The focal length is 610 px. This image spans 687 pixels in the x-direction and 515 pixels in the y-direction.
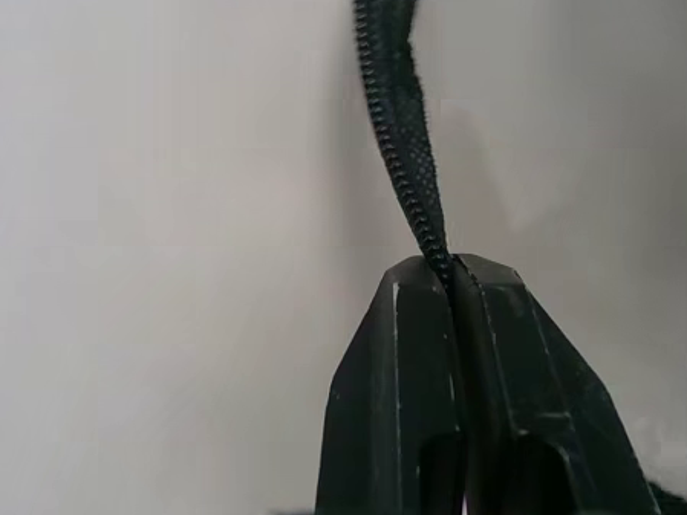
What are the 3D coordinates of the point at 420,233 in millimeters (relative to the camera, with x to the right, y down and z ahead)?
(11, -4, 88)

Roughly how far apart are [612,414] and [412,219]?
39 mm

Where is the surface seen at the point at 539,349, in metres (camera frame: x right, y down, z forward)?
(0.023, 0.011, 0.069)

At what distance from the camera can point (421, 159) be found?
0.292 feet

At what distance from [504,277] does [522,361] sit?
15mm

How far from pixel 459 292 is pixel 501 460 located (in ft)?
0.077

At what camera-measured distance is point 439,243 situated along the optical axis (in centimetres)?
8.9

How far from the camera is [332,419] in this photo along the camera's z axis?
68mm

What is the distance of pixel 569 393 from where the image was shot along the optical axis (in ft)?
0.213

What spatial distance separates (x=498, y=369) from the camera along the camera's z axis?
66 mm

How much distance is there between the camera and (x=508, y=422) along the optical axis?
0.203ft

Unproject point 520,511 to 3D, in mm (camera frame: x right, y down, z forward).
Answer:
(19, 27, 64)

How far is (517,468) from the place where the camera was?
0.063 meters

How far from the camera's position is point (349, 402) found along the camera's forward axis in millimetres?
68

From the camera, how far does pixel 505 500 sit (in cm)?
6.6
